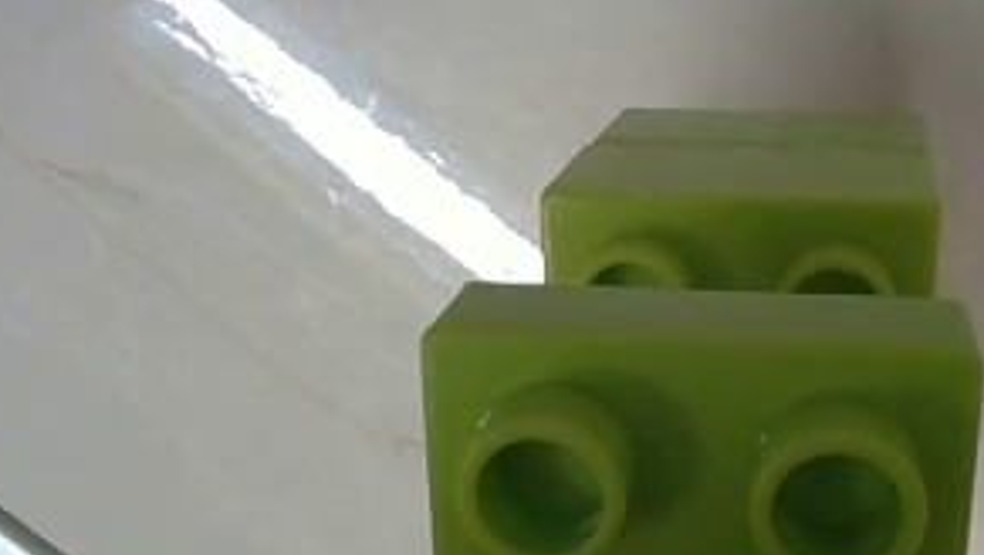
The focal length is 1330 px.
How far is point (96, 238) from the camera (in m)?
0.199
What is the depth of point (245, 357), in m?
0.202
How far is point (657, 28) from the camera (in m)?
0.176
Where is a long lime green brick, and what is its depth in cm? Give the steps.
Pixel: (691, 197)
Edges: (546, 203), (934, 203)
Size in the image = 934 - 546 = 388 px
Actual size ~ 3.0 cm
Depth = focal length * actual size / size in the image = 1330 * 3.0 / 388 = 10.3 cm
